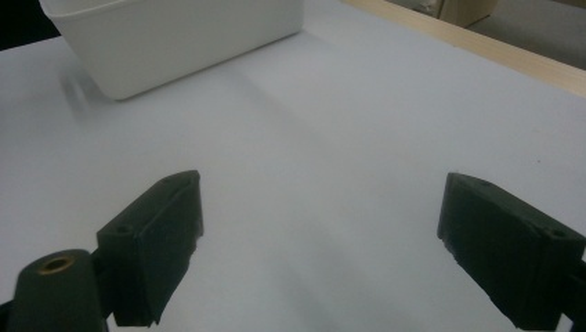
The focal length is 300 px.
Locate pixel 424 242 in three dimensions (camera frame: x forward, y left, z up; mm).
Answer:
(195, -86, -50)

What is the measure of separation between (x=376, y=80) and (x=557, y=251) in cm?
28.3

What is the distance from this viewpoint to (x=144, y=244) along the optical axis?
0.06 metres

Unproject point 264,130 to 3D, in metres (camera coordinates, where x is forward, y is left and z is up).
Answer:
(0.280, 0.026, 0.033)

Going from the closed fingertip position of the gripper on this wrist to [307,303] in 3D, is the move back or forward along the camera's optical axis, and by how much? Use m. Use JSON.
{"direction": "forward", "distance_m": 0.064}

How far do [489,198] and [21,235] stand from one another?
0.29 meters

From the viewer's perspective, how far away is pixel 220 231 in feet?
0.70

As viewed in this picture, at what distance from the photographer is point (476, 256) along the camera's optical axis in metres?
0.08

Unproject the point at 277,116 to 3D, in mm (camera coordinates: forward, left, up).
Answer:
(292, 15, 47)

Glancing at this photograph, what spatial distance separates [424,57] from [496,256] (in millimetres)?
326

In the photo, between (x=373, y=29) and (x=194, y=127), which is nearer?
(x=194, y=127)

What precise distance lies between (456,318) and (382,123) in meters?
0.17

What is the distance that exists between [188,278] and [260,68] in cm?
24.6

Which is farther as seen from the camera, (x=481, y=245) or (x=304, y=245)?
(x=304, y=245)

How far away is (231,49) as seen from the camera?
35.4 centimetres

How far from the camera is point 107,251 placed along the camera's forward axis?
62 mm

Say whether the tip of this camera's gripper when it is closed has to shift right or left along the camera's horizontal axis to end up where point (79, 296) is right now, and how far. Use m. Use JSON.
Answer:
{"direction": "left", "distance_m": 0.045}

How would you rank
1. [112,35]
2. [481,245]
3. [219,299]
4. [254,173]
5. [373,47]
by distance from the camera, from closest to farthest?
[481,245], [219,299], [254,173], [112,35], [373,47]

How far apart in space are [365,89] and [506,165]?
14.4cm

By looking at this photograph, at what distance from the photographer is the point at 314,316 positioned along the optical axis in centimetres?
17.2

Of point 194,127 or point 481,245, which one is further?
point 194,127

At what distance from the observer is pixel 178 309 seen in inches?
7.06

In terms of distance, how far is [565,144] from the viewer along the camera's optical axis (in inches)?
9.50

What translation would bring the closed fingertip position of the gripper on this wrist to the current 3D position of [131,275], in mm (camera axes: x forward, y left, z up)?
(-49, 43, -17)

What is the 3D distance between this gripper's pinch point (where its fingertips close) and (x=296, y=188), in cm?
12.2

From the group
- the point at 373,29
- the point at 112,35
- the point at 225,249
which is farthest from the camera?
the point at 373,29

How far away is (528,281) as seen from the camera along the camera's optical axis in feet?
0.21
